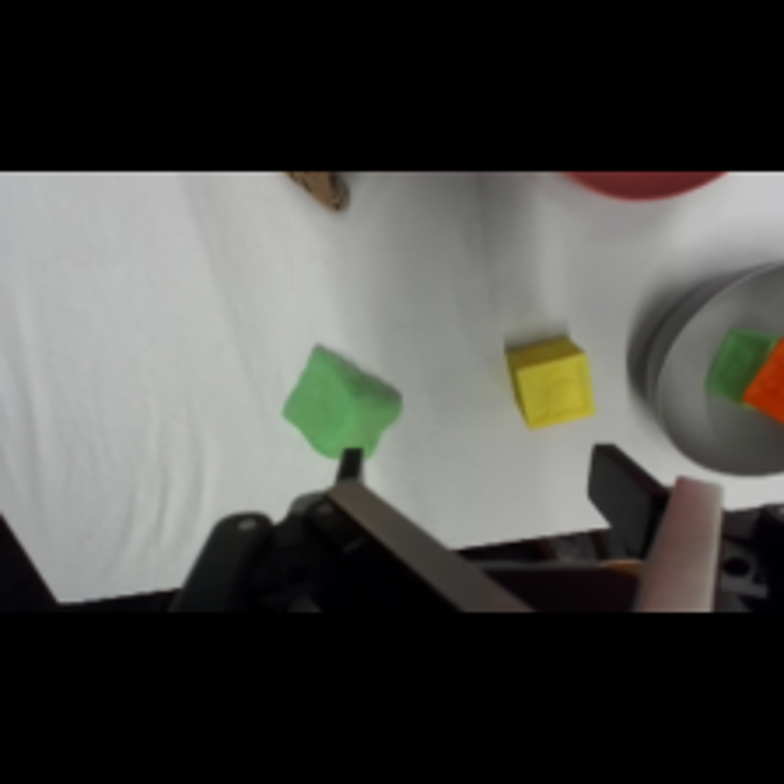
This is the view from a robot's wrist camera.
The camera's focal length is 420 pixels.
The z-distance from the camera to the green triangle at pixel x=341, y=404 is 36.4 cm.
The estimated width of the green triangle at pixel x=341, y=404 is 8.8 cm.
